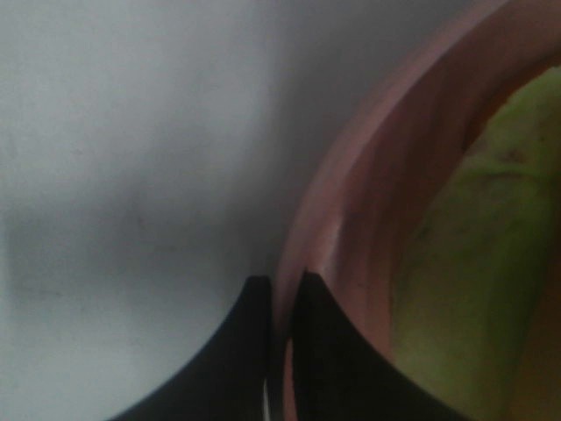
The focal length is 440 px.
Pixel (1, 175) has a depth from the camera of 11 cm.
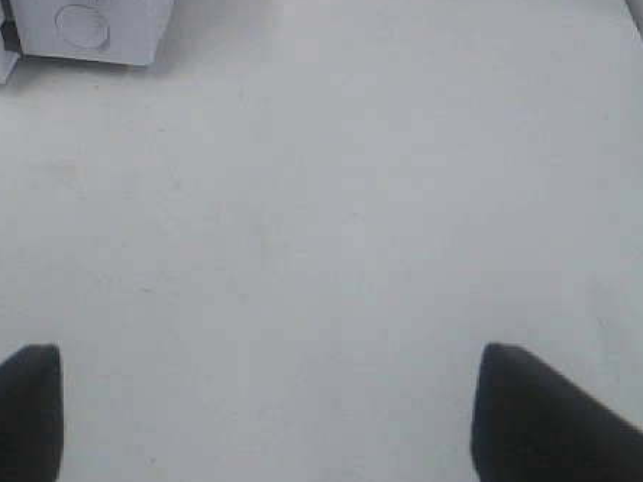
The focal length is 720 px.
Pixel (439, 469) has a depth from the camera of 37 cm.
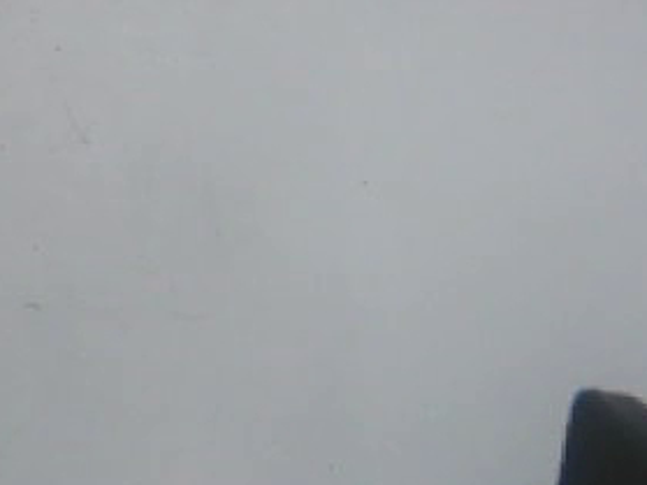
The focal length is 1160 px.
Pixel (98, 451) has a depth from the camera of 38 cm.
